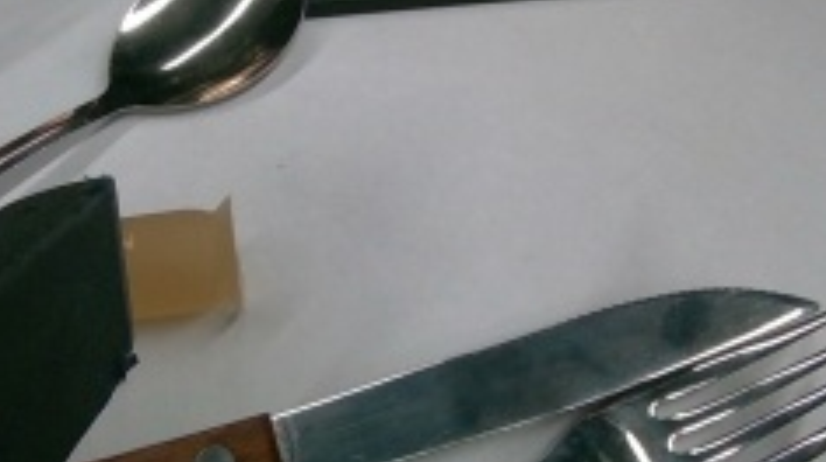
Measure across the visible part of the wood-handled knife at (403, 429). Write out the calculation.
Physical span ≈ 1.4 cm
Endpoints: (387, 378), (412, 458)
Span in the image = √((412 - 387)² + (458 - 378)²) = 84 px
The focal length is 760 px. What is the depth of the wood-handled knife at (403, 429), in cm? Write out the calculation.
Depth = focal length × physical span / span in the image = 760 × 1.4 / 84 = 12.7 cm
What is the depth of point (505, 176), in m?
0.168
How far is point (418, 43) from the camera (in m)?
0.193
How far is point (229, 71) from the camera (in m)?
0.171
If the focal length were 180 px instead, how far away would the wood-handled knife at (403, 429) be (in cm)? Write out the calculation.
Depth = focal length × physical span / span in the image = 180 × 1.4 / 84 = 3.0 cm
